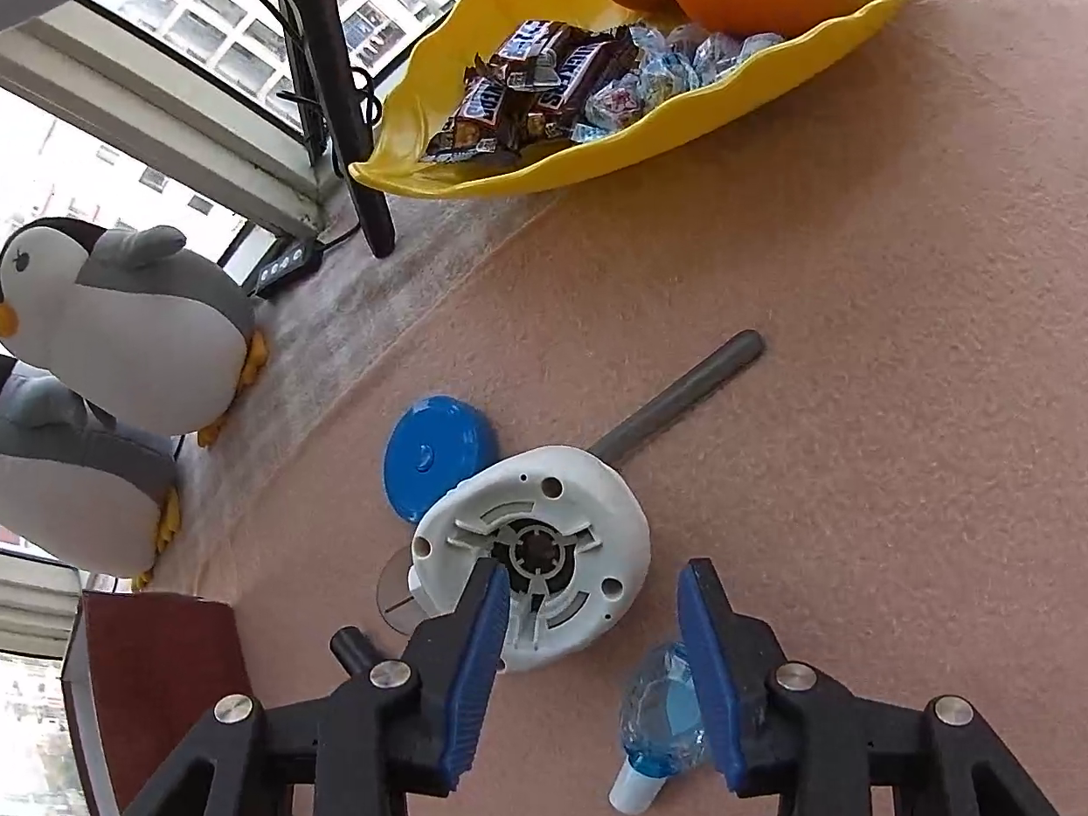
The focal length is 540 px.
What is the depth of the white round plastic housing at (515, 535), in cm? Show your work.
Physical size ~ 5.0 cm
Opposite edges: (473, 476), (592, 641)
Size in pixels = sqrt((592 - 473)**2 + (641 - 476)**2) = 203 px
Depth = focal length * physical size / size in pixels = 540 * 5.0 / 203 = 13.3 cm
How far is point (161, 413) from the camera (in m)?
0.281
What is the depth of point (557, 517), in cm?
12.8
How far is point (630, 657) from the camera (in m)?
0.155
